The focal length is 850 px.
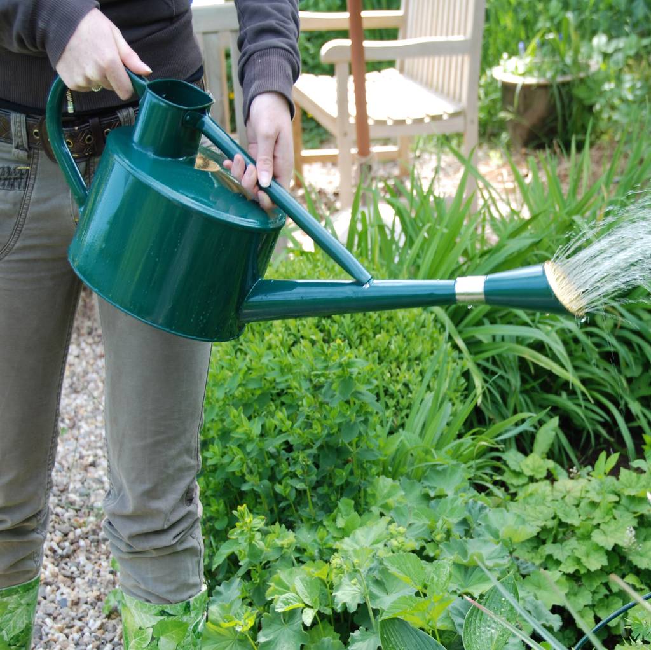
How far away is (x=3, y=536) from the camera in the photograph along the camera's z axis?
1.42m

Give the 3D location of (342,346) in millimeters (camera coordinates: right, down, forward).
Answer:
(36, 46, 1820)

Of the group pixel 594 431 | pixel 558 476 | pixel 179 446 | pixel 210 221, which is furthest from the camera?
pixel 594 431

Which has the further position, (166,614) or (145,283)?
(166,614)

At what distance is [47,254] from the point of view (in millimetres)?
1258

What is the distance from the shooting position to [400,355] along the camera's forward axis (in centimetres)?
222

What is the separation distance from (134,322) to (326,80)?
357 centimetres

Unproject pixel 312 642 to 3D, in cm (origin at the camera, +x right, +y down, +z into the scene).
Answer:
(-2, 55, 146)

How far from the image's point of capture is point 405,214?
2814mm

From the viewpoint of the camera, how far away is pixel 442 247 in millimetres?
2582

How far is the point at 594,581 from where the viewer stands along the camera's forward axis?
5.60 feet

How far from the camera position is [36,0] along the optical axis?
1.07m

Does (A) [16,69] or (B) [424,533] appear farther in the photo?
(B) [424,533]

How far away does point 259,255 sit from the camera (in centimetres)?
115

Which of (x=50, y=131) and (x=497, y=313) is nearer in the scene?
(x=50, y=131)

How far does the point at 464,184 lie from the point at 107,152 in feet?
6.06

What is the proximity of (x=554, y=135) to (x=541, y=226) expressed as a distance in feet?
8.81

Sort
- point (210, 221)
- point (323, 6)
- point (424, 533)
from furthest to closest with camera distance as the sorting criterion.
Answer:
point (323, 6) > point (424, 533) > point (210, 221)

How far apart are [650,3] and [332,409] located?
11.5 feet

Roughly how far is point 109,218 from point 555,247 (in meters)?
1.79

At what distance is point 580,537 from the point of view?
1766 mm

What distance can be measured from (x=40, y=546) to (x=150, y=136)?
79cm

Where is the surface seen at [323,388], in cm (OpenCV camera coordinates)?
(0, 13, 179)
